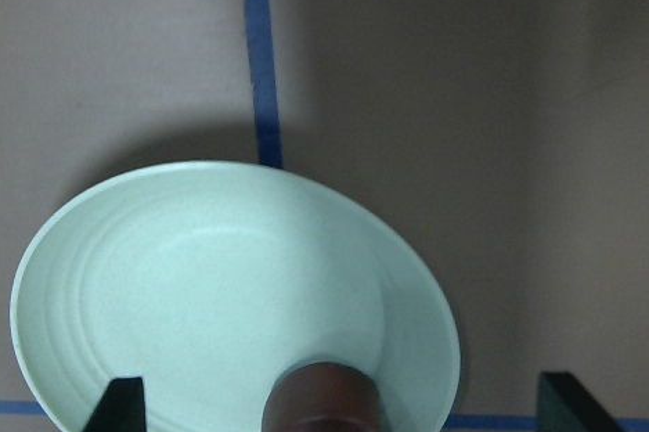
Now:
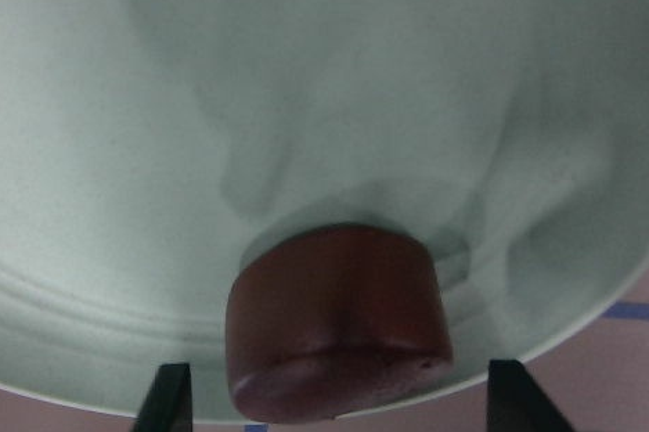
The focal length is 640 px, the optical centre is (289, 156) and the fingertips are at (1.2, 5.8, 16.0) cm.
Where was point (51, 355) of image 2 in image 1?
out of view
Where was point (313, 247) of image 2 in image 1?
[307, 369]
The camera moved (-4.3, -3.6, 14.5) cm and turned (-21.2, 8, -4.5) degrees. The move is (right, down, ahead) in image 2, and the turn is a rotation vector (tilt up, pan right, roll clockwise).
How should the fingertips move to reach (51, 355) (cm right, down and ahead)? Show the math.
In image 1: out of view, so can't triangulate
Depth ≈ 19.5 cm
Right of the camera = (x - centre x) * depth / focal length = (51 - 289) * 19.5 / 640 = -7.3 cm
Down from the camera = (y - centre y) * depth / focal length = (355 - 156) * 19.5 / 640 = 6.1 cm
Offset = (right, down, depth) - fingertips = (-7.3, 6.1, 19.5) - (1.2, 5.8, 16.0) = (-8.5, 0.3, 3.5) cm
Between the fingers? no
